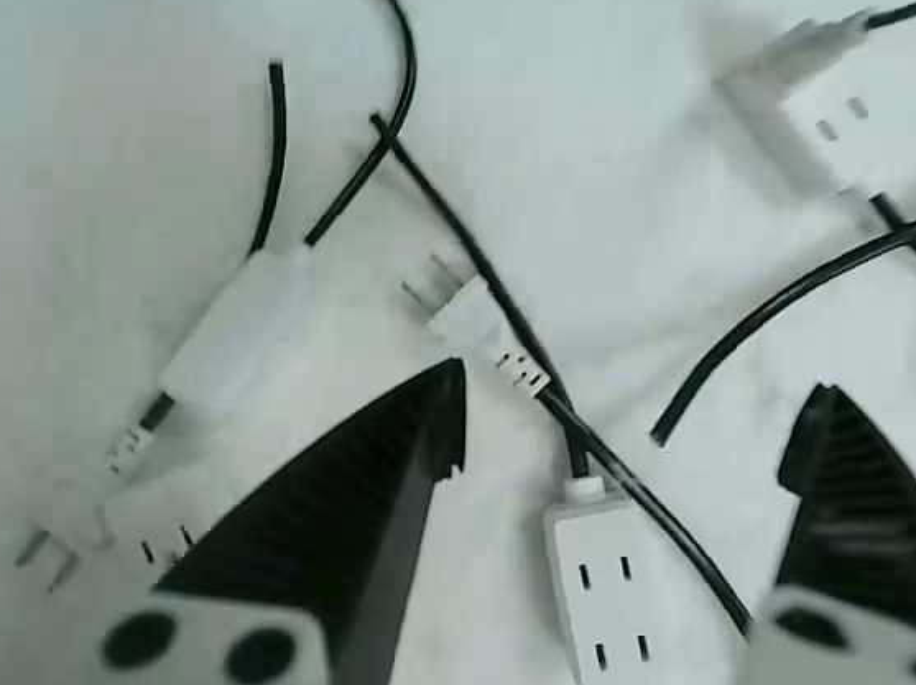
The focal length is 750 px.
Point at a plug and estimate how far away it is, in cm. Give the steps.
Position in the image: (601, 560)
Endpoints: (556, 592), (653, 574)
Span in pixels = sqrt((653 - 556)**2 + (592 - 574)**2) = 99 px
Real span ~ 2.8 cm
Depth = focal length * real span / span in pixels = 750 * 2.8 / 99 = 21.2 cm
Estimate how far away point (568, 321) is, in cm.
23.3
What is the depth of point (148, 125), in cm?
23.7
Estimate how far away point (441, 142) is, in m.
0.24
